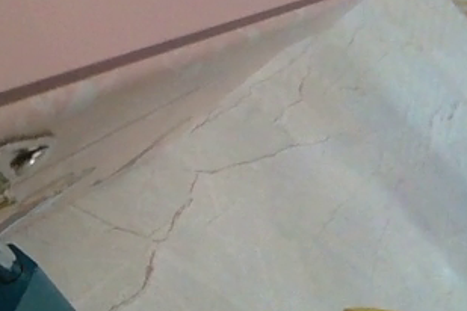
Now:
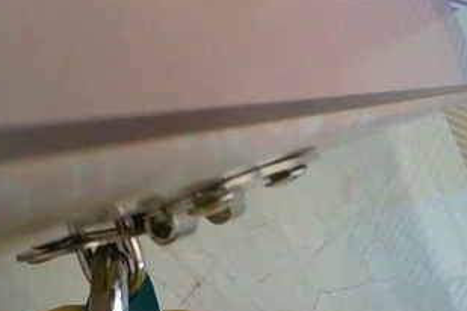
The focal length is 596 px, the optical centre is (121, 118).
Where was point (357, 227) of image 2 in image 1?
[265, 93]
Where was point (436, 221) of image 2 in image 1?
[404, 66]
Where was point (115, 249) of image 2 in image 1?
moved
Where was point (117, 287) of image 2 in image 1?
moved
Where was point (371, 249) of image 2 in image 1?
[291, 113]
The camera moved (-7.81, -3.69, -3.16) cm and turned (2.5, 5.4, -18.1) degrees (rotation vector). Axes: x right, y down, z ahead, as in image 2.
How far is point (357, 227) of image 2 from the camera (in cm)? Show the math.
Match in image 1: (265, 93)
Lens distortion: small
Without the rotation = (265, 93) rotated by (-2.5, -5.4, 18.1) degrees = (204, 155)
Disparity in x = 204 - 357 = -153 px
Pixels from centre = 204 - 121 = 83 px
Depth = (focal length * move right - pixels from centre * move ahead) / disparity = (596 * (-7.81) - 83 * (-3.16)) / (-153) = (-4654.76 - (-262.28)) / (-153) = -4392.48 / (-153) = 28.7 cm
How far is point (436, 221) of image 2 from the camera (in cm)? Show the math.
Match in image 1: (404, 66)
Lens distortion: small
Without the rotation = (404, 66) rotated by (-2.5, -5.4, 18.1) degrees = (337, 172)
Disparity in x = 337 - 436 = -99 px
Pixels from centre = 337 - 121 = 216 px
Depth = (focal length * move right - pixels from centre * move ahead) / disparity = (596 * (-7.81) - 216 * (-3.16)) / (-99) = (-4654.76 - (-682.56)) / (-99) = -3972.2 / (-99) = 40.1 cm
